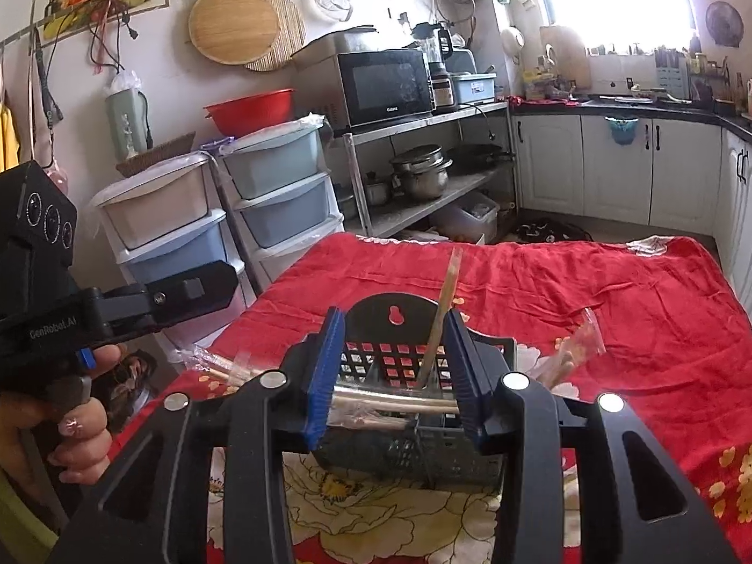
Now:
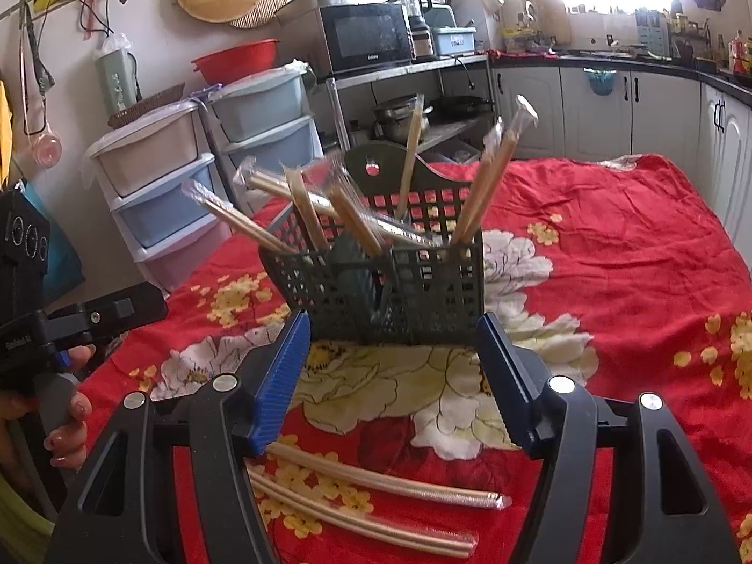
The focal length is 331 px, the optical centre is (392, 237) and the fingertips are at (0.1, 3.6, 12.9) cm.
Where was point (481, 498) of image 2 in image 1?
out of view
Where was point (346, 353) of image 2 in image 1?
[363, 490]
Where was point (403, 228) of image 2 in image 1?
[429, 389]
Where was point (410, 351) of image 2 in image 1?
[428, 494]
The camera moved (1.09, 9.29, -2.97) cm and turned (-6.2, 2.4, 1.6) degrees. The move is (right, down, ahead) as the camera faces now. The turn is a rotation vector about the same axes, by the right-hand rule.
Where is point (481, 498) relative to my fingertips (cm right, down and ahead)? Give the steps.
Match in image 1: out of view, so can't triangulate
Estimated depth: about 14.8 cm
Right of the camera: about 5.4 cm
Down from the camera: about 15.9 cm
Offset = (right, down, depth) - fingertips = (5.4, 15.9, 14.8) - (0.1, 3.6, 12.9) = (5.3, 12.3, 1.9) cm
Between the fingers? no
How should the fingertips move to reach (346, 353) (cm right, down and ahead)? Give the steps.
Match in image 1: (363, 490)
Lens distortion: too large to triangulate
Estimated depth: about 27.1 cm
Right of the camera: about -4.0 cm
Down from the camera: about 10.1 cm
Offset = (right, down, depth) - fingertips = (-4.0, 10.1, 27.1) - (0.1, 3.6, 12.9) = (-4.1, 6.5, 14.2) cm
Between the fingers? no
